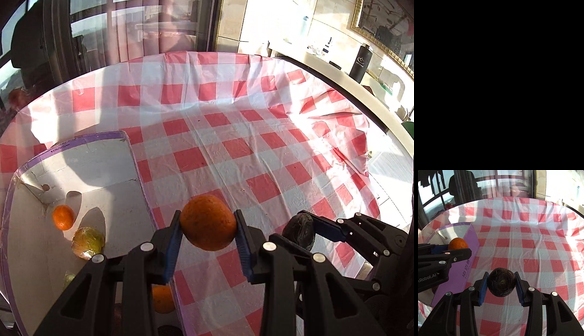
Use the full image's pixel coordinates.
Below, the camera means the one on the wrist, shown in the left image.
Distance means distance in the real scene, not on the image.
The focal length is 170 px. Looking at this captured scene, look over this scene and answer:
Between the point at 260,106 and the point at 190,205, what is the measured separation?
0.507 meters

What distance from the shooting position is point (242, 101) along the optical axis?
50.3 centimetres

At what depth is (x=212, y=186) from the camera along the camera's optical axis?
1.025ft

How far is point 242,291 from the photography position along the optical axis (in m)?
0.201

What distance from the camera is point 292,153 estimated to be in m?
0.397

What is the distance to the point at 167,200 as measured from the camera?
11.26 inches

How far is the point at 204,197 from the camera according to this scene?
0.107 meters

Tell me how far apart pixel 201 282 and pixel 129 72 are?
1.404ft

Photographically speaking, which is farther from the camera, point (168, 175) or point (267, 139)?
point (267, 139)

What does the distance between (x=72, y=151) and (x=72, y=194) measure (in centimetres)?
10.7

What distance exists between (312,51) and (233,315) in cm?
112.3

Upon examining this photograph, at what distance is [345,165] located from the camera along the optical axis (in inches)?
15.80

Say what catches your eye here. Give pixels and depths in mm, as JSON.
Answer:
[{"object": "orange", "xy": [209, 222], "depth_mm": 94}]

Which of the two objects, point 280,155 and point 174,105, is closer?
point 280,155

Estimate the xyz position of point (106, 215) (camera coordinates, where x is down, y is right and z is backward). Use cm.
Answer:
(8.2, -17.5, -24.9)

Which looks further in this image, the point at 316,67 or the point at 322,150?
the point at 316,67

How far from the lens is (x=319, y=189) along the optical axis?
1.089 feet

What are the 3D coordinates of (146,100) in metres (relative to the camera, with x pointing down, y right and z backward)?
(-0.168, -0.148, -0.376)
